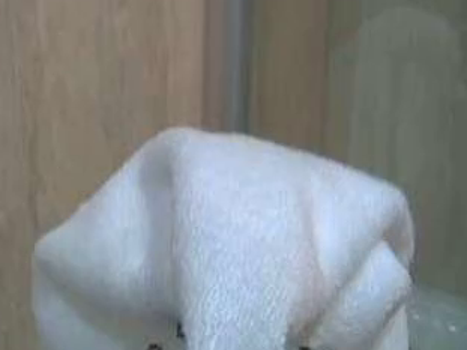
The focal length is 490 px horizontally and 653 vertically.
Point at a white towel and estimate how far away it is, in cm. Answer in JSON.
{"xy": [256, 242], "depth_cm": 17.2}
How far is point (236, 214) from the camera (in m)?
0.177
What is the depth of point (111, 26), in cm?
38.5
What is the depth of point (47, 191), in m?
0.348
